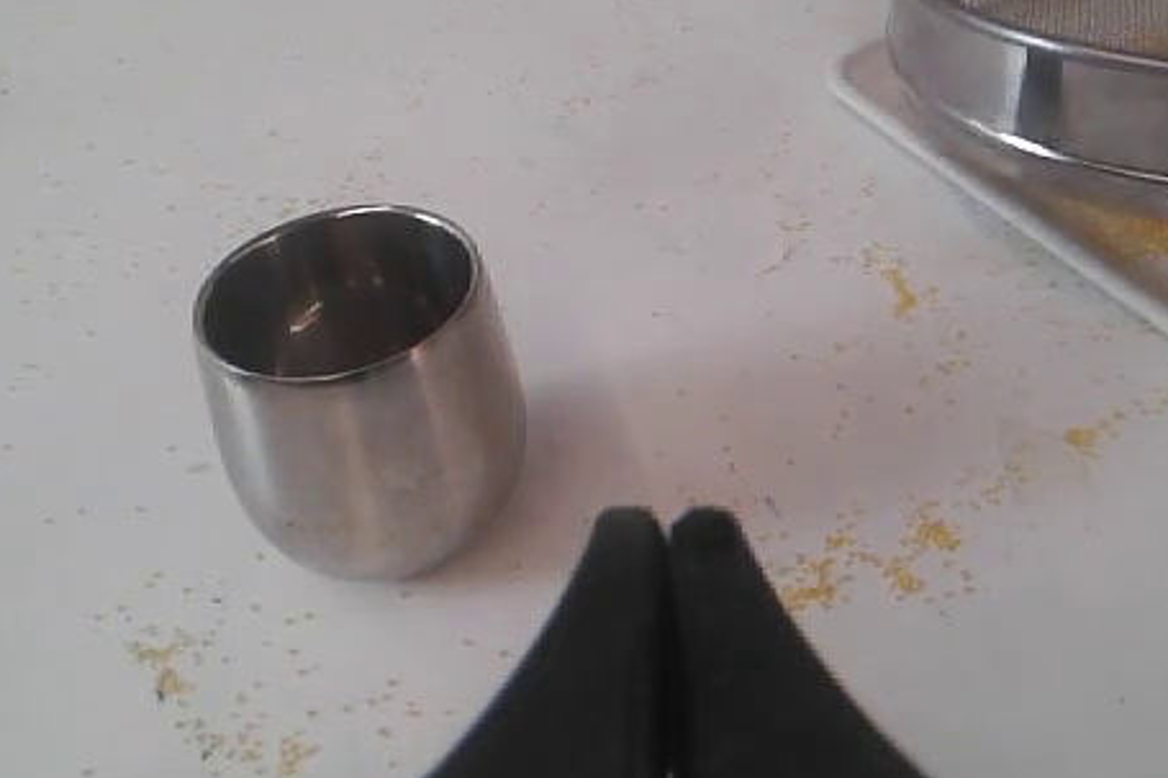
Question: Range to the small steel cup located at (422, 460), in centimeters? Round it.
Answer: 28

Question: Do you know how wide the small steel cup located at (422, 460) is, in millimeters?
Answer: 67

